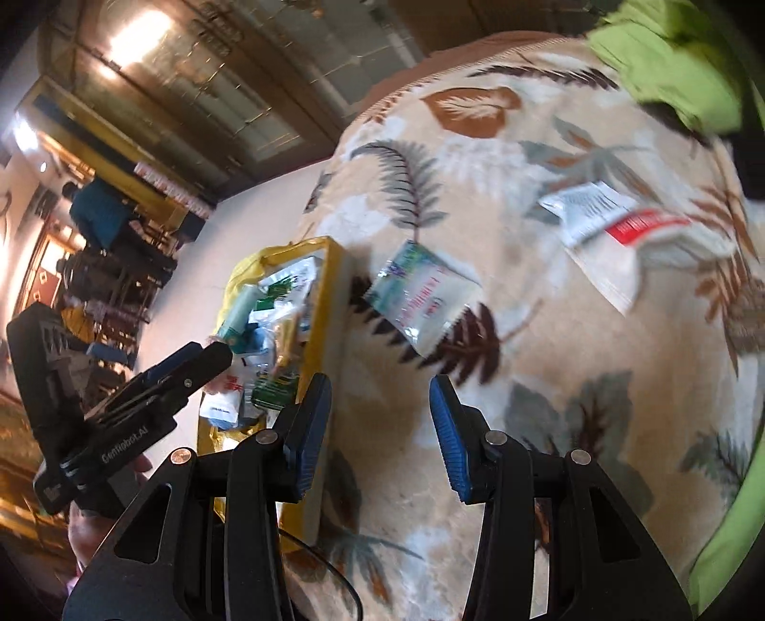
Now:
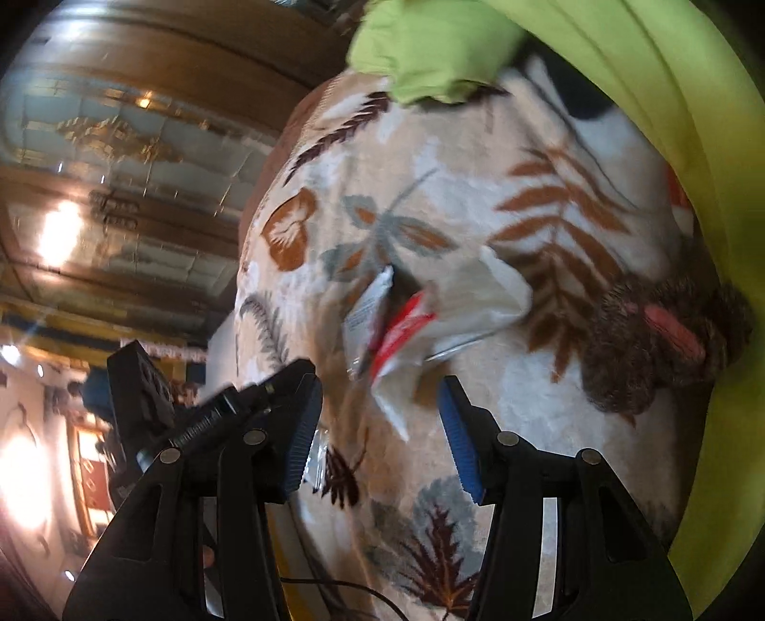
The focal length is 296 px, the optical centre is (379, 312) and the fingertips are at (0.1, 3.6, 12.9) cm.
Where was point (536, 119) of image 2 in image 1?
[729, 173]
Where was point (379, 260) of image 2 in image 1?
[593, 174]
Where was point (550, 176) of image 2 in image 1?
[725, 206]
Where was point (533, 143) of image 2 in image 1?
[718, 183]
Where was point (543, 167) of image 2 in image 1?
[723, 199]
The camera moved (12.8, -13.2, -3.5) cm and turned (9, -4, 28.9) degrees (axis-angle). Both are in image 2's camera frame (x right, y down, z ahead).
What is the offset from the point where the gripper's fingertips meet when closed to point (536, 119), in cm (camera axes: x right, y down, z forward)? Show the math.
Same point in image 1: (729, 173)
Lens distortion: too large to triangulate
Depth by eye: about 13.1 cm
Right of the camera: about 9.5 cm
Down from the camera: about -11.6 cm
From the fingertips = (right, down, depth) - fingertips = (9.5, -11.6, 13.1) - (0.1, 3.6, 12.9) = (9.4, -15.2, 0.2) cm
Would the fingertips close on that exact spot? no
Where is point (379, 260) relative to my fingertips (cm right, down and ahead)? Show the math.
Same point in image 1: (593, 174)
Lens distortion: too large to triangulate
Depth by eye: about 23.8 cm
Right of the camera = (x - centre x) * depth / focal length = (379 - 379) * 23.8 / 296 = 0.0 cm
Down from the camera = (y - centre y) * depth / focal length = (260 - 312) * 23.8 / 296 = -4.2 cm
From the fingertips = (right, down, depth) - fingertips = (0.0, -4.2, 23.8) - (0.1, 3.6, 12.9) = (-0.1, -7.8, 10.9) cm
Would the fingertips close on that exact spot? no
